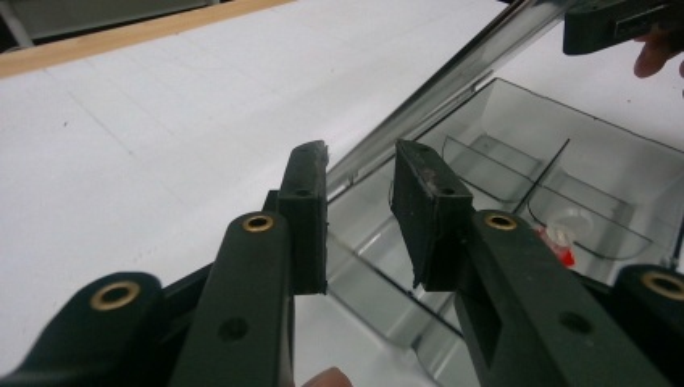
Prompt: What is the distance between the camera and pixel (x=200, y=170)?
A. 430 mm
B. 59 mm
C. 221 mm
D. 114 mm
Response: C.

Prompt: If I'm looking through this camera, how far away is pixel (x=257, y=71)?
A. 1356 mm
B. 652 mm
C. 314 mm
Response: C.

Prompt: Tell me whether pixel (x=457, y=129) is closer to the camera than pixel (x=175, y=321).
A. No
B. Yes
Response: A.

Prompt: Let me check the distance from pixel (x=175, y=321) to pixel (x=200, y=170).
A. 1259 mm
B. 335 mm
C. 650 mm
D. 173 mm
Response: D.

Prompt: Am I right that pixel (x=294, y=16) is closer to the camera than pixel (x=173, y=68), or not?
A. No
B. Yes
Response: A.

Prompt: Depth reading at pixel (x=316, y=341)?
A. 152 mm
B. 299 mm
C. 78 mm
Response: A.

